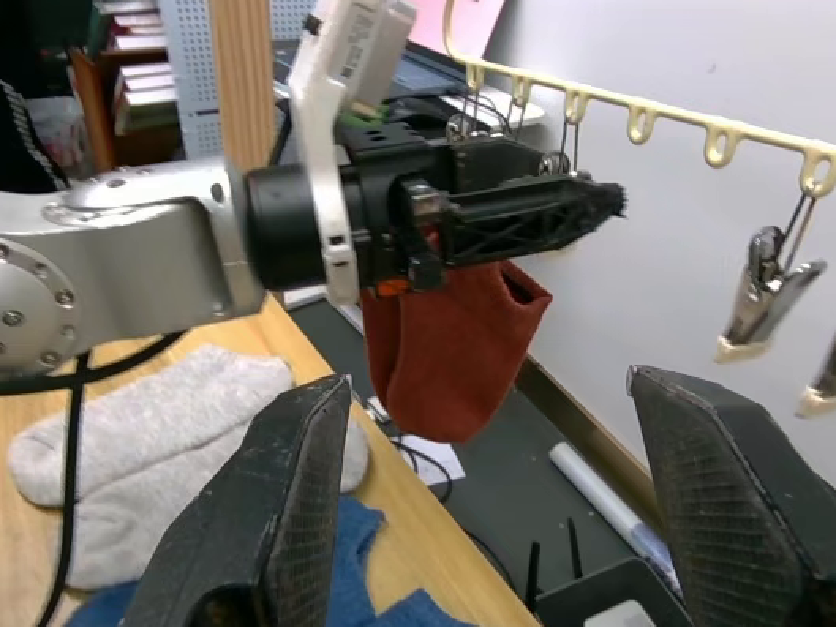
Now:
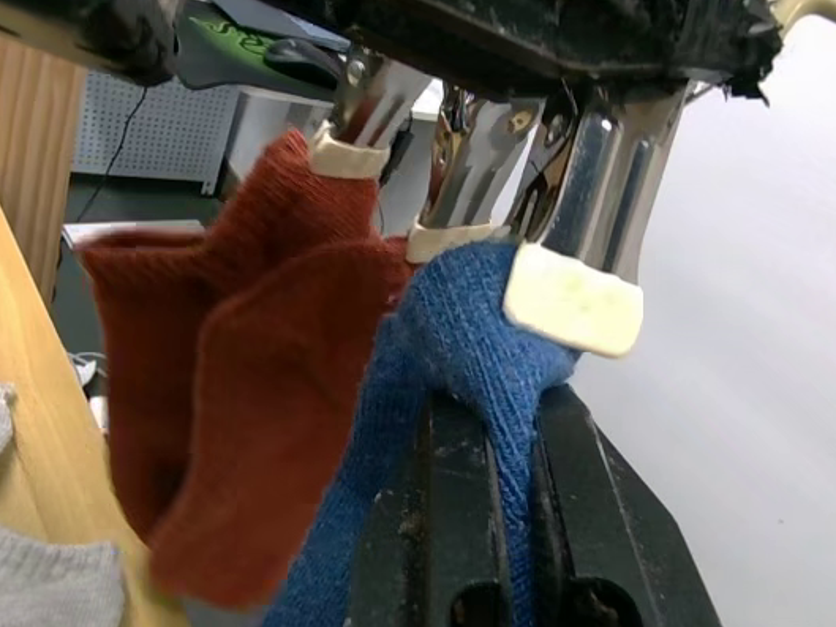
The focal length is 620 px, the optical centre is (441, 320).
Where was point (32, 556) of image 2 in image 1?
hidden
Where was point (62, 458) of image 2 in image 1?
hidden
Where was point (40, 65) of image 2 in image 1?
hidden
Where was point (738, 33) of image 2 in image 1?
moved
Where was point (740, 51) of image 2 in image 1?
moved
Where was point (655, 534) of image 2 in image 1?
on the gripper
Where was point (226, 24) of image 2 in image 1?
hidden
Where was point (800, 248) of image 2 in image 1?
out of view
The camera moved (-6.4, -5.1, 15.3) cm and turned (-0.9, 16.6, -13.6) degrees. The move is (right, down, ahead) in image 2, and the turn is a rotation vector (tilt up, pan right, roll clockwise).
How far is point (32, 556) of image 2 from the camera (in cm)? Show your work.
Match in image 1: hidden, so can't triangulate
Depth by eye ≈ 22.4 cm
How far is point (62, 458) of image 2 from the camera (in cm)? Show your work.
Match in image 1: hidden, so can't triangulate
Depth by eye ≈ 26.2 cm
